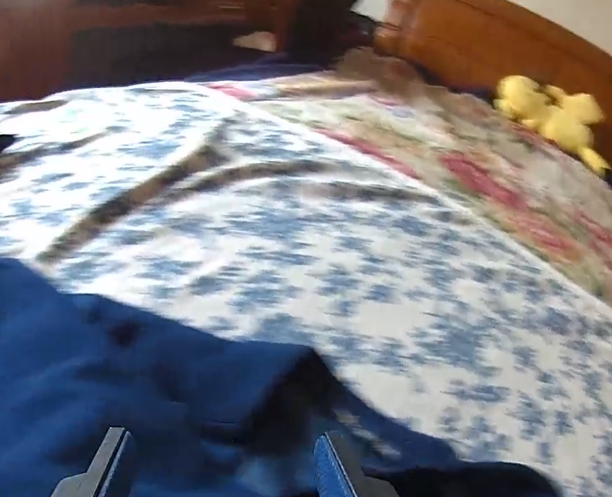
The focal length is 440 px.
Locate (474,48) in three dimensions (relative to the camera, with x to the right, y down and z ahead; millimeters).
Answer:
(713, -835, 1559)

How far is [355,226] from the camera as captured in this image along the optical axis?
20.78 inches

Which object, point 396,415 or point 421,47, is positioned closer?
point 396,415

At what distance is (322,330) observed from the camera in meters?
0.358

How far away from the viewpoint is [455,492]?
0.203 metres

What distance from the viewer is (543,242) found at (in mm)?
719

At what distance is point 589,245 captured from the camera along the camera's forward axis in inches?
32.44

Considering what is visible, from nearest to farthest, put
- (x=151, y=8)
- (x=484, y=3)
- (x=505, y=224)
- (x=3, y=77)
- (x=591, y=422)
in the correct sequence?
1. (x=591, y=422)
2. (x=505, y=224)
3. (x=3, y=77)
4. (x=151, y=8)
5. (x=484, y=3)

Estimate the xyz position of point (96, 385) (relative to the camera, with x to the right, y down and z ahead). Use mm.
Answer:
(-101, 66, 186)

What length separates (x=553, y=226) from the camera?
83.2 cm

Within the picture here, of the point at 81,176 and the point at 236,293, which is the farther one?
the point at 81,176

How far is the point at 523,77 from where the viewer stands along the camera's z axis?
1.419m

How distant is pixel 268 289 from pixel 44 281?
0.630ft

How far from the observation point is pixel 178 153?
52.0cm

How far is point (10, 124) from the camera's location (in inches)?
21.48

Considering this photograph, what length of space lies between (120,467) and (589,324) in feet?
2.044

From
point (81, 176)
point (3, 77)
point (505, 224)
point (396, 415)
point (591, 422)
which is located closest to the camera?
point (396, 415)

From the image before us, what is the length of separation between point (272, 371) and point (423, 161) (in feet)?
2.205

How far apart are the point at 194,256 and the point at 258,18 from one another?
5.490 feet

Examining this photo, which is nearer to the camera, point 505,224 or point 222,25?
point 505,224

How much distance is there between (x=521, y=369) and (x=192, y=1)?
5.070 ft

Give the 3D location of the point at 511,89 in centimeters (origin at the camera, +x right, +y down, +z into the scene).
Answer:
(76.5, -60.1, 139.1)

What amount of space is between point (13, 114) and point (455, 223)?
713 mm
